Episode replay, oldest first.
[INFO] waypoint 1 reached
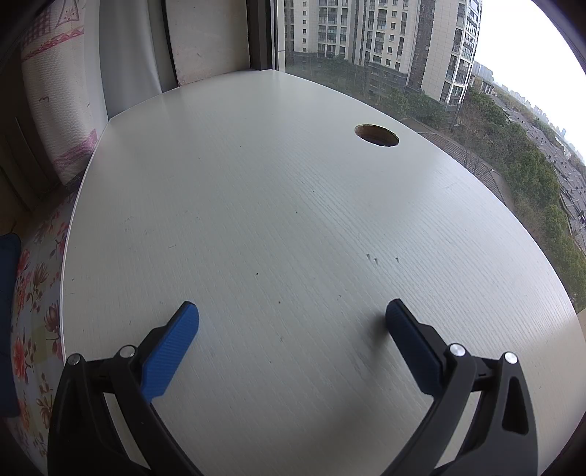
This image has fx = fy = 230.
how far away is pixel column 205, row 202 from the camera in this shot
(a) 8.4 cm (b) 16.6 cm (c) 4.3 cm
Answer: b
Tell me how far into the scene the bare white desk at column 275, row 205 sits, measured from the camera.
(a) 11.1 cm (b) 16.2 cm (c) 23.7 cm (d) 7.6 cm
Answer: b
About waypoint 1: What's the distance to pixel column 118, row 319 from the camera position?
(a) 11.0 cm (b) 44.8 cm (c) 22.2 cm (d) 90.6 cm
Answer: a
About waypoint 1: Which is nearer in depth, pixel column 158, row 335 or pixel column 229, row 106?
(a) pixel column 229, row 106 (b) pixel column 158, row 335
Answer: b
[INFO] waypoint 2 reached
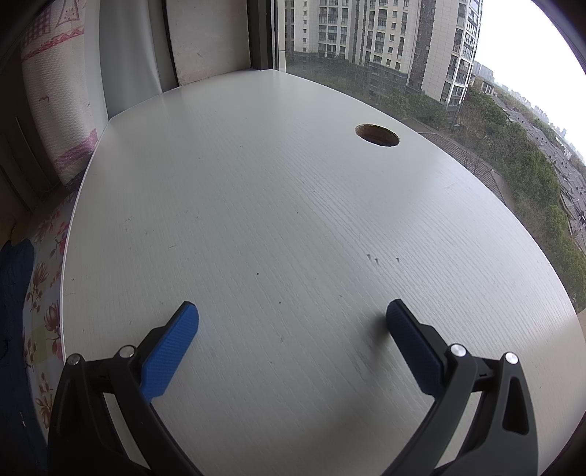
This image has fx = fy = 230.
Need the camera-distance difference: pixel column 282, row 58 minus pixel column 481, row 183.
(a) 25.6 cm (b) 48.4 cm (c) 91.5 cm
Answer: a
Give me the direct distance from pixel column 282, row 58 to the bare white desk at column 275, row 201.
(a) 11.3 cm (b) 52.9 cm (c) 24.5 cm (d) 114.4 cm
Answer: b
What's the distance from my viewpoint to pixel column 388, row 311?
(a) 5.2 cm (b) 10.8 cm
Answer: b
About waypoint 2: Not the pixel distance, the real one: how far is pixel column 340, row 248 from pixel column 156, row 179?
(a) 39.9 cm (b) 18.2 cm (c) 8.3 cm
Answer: b
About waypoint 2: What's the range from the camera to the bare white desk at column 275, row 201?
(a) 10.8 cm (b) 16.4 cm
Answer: b
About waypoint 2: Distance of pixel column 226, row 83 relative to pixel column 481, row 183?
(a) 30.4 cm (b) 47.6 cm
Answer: b
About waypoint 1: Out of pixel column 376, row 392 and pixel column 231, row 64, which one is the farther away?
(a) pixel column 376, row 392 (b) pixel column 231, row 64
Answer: b
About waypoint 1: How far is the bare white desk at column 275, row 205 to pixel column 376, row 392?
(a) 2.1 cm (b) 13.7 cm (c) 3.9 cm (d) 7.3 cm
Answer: b
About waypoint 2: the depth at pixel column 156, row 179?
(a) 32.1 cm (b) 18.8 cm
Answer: b
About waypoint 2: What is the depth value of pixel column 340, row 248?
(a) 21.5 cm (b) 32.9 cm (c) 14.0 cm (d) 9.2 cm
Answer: c
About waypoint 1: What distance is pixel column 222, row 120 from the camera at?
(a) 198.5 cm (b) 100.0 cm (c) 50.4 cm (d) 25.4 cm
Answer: d
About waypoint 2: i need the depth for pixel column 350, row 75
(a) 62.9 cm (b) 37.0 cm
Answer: a
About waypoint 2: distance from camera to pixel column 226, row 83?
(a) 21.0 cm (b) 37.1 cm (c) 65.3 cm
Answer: b
